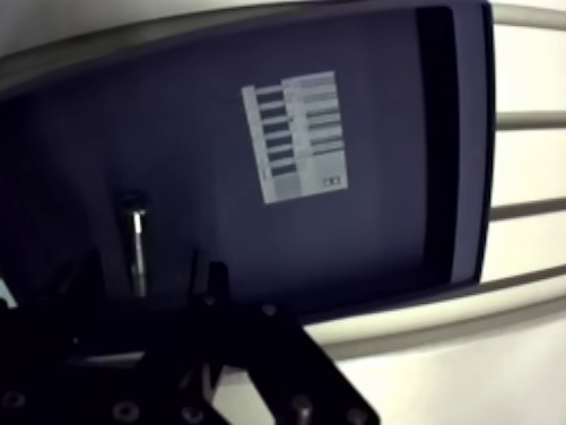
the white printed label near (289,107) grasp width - 3.5 cm
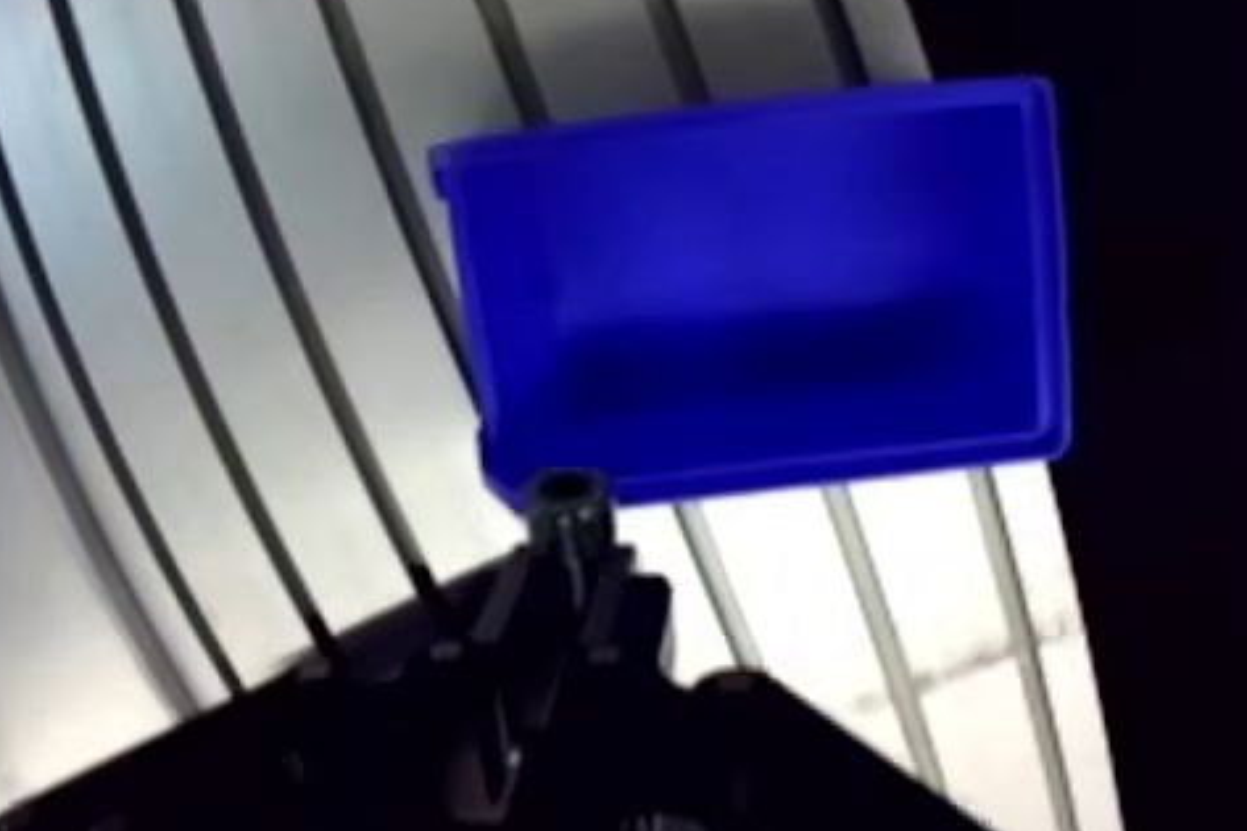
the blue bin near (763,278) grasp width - 10.1 cm
